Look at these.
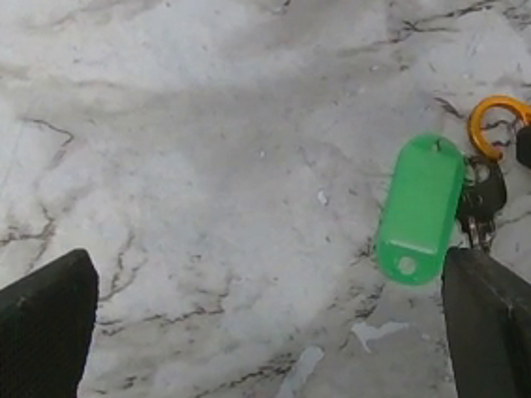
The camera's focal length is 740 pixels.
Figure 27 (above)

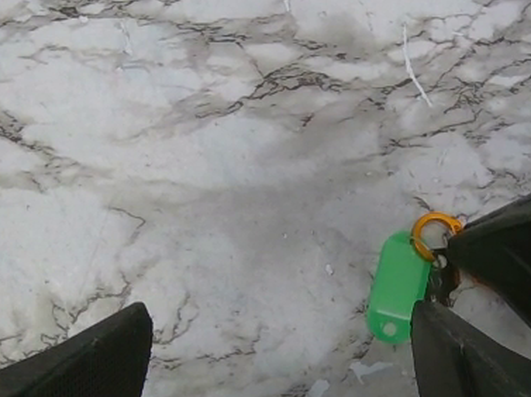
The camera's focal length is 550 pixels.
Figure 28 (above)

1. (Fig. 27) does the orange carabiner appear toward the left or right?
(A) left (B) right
B
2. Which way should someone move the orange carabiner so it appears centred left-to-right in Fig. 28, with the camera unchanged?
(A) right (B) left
B
